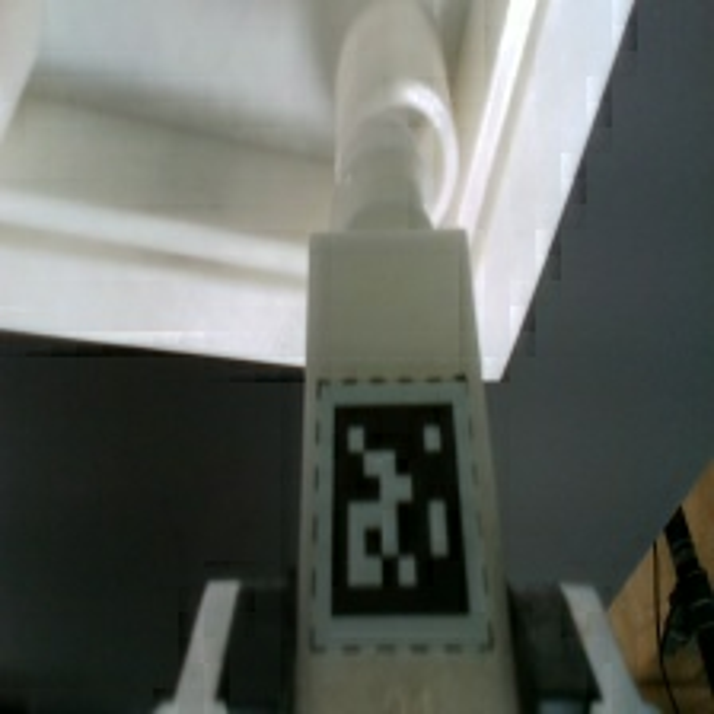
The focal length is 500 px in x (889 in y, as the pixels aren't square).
Which of the point at (x=160, y=55) and the point at (x=361, y=97) is the camera farther from? Format: JSON
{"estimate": "point at (x=160, y=55)"}
What's the straight distance from the point at (x=157, y=575) over to the point at (x=578, y=364), in inches? Format: JSON
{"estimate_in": 8.8}
Tell me how far it is between the point at (x=160, y=55) and the point at (x=530, y=505). In inches, please. Format: JSON
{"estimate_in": 8.4}
Say whether the point at (x=275, y=164) is located less than 10 inches from the camera that shot this. Format: JSON
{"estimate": true}
Tell me the distance from the viewpoint to the point at (x=530, y=505). In inches, please. Format: JSON
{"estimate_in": 10.5}
When you look at this photo, can you tell me which of the two, the point at (x=304, y=288) or the point at (x=578, y=364), is positioned farther away from the camera that took it? Format: JSON
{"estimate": "point at (x=578, y=364)"}
What's the z-distance of the point at (x=157, y=575) from the camera, in inches? Format: JSON
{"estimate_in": 11.0}
Length of the straight line joining the point at (x=304, y=288) and the point at (x=275, y=164), in inches? Format: JSON
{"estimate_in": 1.0}
